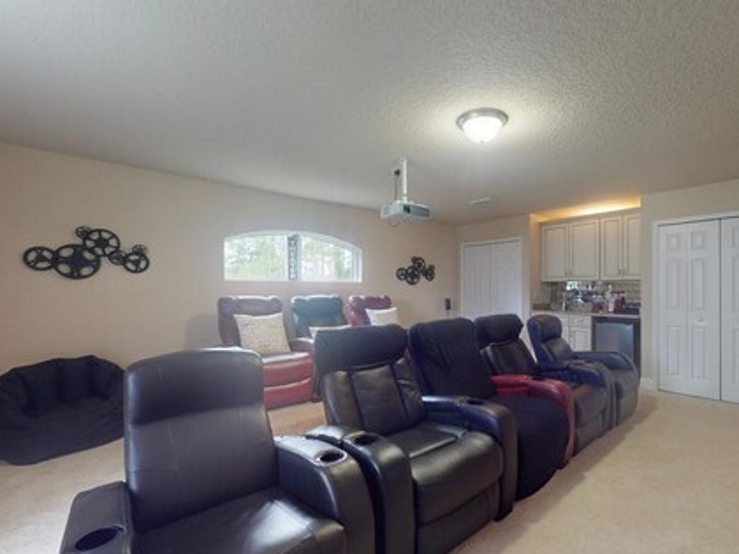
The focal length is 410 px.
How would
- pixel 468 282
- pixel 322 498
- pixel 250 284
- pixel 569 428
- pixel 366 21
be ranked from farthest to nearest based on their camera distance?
pixel 468 282 > pixel 250 284 > pixel 569 428 > pixel 366 21 > pixel 322 498

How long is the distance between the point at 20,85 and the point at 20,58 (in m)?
0.40

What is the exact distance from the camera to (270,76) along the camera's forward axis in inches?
101

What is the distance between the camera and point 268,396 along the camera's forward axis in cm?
444

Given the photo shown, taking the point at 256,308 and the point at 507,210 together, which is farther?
the point at 507,210

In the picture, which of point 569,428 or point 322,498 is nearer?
point 322,498

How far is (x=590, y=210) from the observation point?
583 centimetres

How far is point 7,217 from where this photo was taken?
158 inches

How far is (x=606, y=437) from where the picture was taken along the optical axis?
130 inches

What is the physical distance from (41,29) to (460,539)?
319 centimetres

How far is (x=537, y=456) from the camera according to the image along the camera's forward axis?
2451mm

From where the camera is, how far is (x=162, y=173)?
4736 millimetres

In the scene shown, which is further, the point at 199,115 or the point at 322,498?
the point at 199,115

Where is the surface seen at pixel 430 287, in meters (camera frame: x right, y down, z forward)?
(1.13, 0.20, 7.16)

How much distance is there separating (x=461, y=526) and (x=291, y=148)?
316cm

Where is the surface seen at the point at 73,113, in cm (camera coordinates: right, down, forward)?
(-202, -113, 326)

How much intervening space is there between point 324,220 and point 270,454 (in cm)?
433

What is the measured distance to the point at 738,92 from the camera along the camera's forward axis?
2305 mm

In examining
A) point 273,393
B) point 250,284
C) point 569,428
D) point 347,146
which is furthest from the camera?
point 250,284

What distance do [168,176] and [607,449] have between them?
5.00m

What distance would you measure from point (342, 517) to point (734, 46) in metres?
2.87

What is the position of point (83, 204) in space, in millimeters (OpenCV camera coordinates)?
(-2610, -660, 4321)

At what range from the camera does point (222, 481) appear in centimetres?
180
